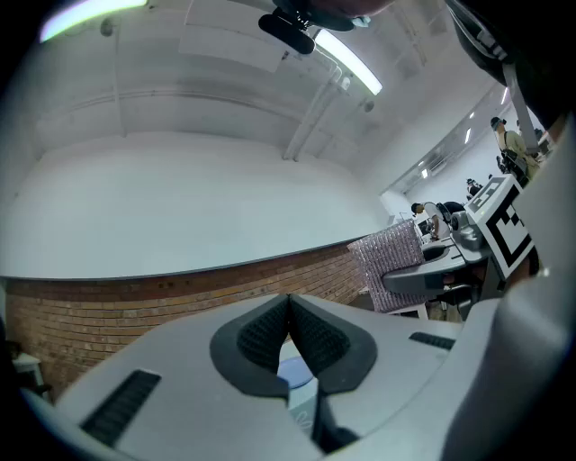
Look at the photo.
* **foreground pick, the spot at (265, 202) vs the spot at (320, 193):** The spot at (265, 202).
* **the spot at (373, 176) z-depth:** 267 centimeters.
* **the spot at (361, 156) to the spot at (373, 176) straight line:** 54 centimeters.
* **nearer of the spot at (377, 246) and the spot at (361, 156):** The spot at (377, 246).
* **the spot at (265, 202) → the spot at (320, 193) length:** 89 centimeters.
